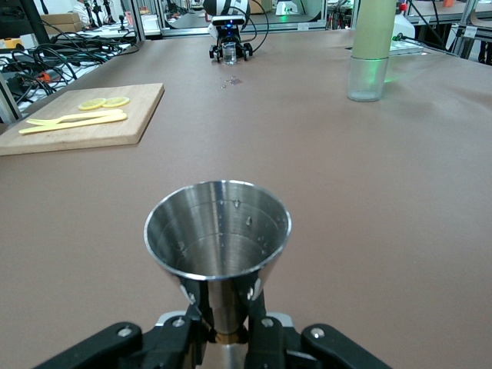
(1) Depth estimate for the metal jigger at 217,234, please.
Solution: 13.0 cm
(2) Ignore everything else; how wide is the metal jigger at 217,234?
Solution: 4.6 cm
